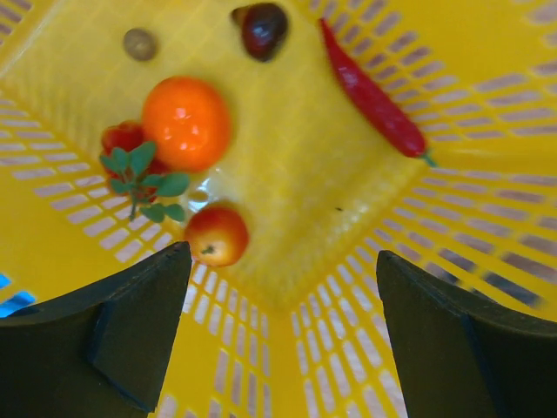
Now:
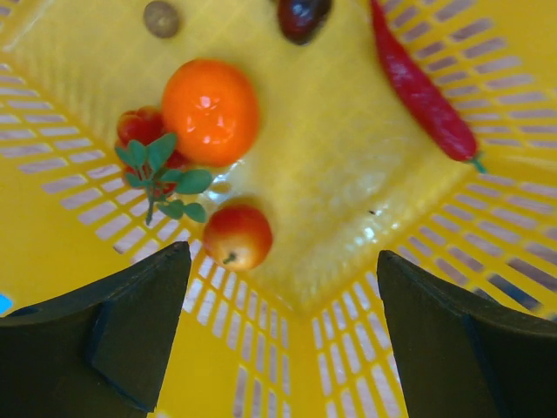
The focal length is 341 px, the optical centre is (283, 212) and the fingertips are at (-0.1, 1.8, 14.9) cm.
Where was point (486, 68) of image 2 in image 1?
[420, 73]
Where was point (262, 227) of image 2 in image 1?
[238, 225]
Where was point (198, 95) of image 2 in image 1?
[174, 107]
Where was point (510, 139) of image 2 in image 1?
[451, 135]
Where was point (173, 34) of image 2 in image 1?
[150, 57]
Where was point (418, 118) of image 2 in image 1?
[373, 122]
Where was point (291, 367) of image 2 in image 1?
[271, 355]
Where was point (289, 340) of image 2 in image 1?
[269, 331]
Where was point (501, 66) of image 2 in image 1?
[431, 71]
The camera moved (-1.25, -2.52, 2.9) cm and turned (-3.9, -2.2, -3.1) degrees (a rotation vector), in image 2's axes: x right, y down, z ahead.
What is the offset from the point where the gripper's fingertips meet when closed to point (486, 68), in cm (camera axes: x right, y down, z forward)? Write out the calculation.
Match in image 1: (420, 73)
Lens distortion: small
With the camera's turn undone = (420, 73) rotated by (3.9, 2.2, 3.1) degrees = (448, 51)
Shift in x = 448 - 486 = -38 px
Pixels from centre = 448 - 283 = 165 px
Depth = (focal length · move right - pixels from centre · move ahead) / shift = (341 · (-1.25) - 165 · 2.9) / (-38) = (-426.25 - 478.5) / (-38) = -904.75 / (-38) = 23.8 cm
Right of the camera ≈ 14.3 cm
Down from the camera ≈ -10.2 cm
Offset = (right, down, depth) - fingertips = (14.3, -10.2, 23.8) - (-0.1, 1.8, 14.9) = (14.4, -12.0, 8.9) cm
Is that point where the fingertips would close? no
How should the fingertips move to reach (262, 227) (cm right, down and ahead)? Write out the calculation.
Match in image 1: (238, 225)
Lens distortion: small
With the camera's turn undone = (238, 225) rotated by (3.9, 2.2, 3.1) degrees = (251, 200)
Shift in y = 200 - 227 = -27 px
Pixels from centre = 200 - 212 = -12 px
Depth = (focal length · move down - pixels from centre · move ahead) / shift = (341 · (-2.52) - (-12) · 2.9) / (-27) = (-859.32 - (-34.8)) / (-27) = -824.52 / (-27) = 30.5 cm
Right of the camera = (x - centre x) · depth / focal length = (262 - 283) · 30.5 / 341 = -1.9 cm
Down from the camera = (y - centre y) · depth / focal length = (227 - 212) · 30.5 / 341 = 1.3 cm
Offset = (right, down, depth) - fingertips = (-1.9, 1.3, 30.5) - (-0.1, 1.8, 14.9) = (-1.8, -0.5, 15.6) cm
Is that point where the fingertips would close? no
